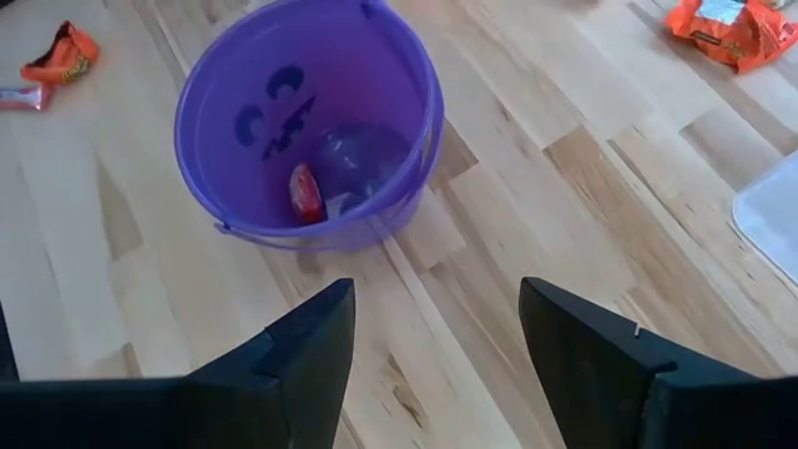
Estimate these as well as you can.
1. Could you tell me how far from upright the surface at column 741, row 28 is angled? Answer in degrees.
Around 52 deg
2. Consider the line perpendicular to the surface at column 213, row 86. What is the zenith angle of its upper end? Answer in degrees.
Around 78 deg
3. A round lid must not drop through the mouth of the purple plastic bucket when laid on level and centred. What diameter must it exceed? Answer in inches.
Around 5 inches
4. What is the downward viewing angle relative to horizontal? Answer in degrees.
Around 72 deg
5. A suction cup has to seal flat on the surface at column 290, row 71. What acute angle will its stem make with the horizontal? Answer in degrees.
Around 5 deg
